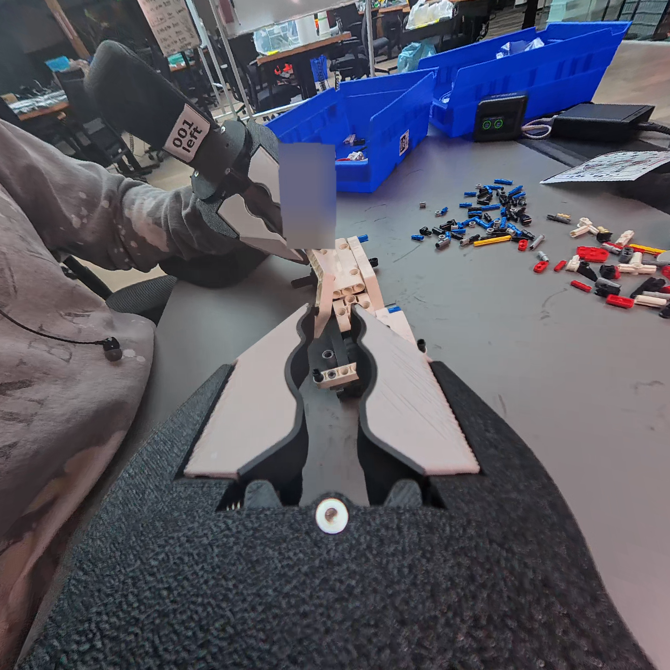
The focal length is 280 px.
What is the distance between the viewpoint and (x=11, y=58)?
3.627m

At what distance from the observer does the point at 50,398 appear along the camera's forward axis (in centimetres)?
19.9

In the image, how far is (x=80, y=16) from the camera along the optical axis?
12.359 ft

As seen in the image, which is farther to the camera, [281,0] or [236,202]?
[281,0]

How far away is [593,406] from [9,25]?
274.79 inches

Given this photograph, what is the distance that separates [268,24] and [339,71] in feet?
6.531

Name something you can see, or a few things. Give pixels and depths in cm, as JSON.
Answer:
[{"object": "assembly", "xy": [348, 279], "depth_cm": 18.4}, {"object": "printed sheet", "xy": [616, 166], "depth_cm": 33.0}]

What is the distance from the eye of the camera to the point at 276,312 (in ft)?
1.033

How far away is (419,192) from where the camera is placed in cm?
43.4

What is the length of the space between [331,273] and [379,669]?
6.33 inches

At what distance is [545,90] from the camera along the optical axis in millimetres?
502

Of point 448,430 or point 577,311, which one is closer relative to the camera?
point 448,430

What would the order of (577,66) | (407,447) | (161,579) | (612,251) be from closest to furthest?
(161,579)
(407,447)
(612,251)
(577,66)

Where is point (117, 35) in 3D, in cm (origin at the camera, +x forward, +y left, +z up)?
(365.5, 282.9, 389.6)

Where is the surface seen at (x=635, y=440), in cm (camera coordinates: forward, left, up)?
(17.2, -18.4, -6.5)

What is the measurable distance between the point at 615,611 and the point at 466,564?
23 mm

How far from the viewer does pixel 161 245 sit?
37.9 centimetres

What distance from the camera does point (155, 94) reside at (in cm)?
19.8
